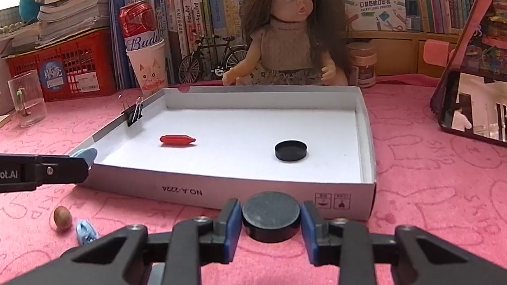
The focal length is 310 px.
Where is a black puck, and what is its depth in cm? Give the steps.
Location: (288, 150)
Edges: (275, 150), (307, 150)
Size in pixels = 307 − 275 = 32 px
Real size ≈ 3.3 cm
Distance = focal length × real size ÷ size in pixels = 310 × 3.3 ÷ 32 = 32.0 cm
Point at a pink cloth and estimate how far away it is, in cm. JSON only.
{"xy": [478, 195], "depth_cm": 22.9}
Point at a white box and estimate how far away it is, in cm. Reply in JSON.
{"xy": [236, 126], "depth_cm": 39.8}
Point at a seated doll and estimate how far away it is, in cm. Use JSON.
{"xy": [293, 22], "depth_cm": 46.6}
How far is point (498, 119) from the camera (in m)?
0.30
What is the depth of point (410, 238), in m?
0.08
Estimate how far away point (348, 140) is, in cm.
34.2
